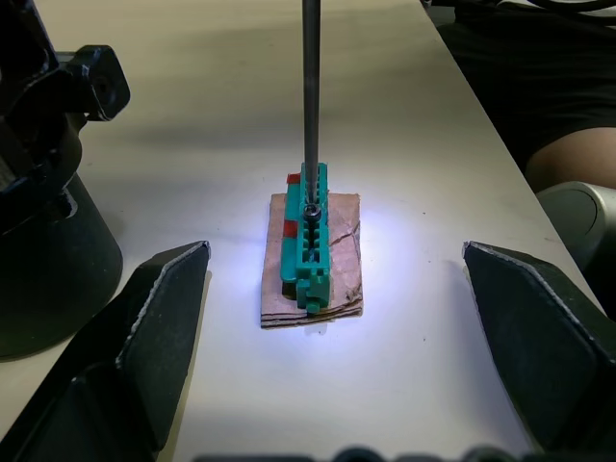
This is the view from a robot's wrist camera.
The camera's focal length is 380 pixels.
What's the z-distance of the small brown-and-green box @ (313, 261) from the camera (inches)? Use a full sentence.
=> From the viewpoint of this photo, the small brown-and-green box @ (313, 261) is 3.7 inches away.
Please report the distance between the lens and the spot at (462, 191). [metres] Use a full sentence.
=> Along the camera's viewing axis, the spot at (462, 191) is 0.129 metres out.
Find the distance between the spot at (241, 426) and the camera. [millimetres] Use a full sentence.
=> Along the camera's viewing axis, the spot at (241, 426) is 80 millimetres out.
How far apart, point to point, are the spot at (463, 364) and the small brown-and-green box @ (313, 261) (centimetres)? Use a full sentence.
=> The vector from the spot at (463, 364) to the small brown-and-green box @ (313, 261) has a length of 4.4 centimetres.
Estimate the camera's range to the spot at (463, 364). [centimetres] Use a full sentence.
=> The range from the camera to the spot at (463, 364) is 8.9 centimetres.
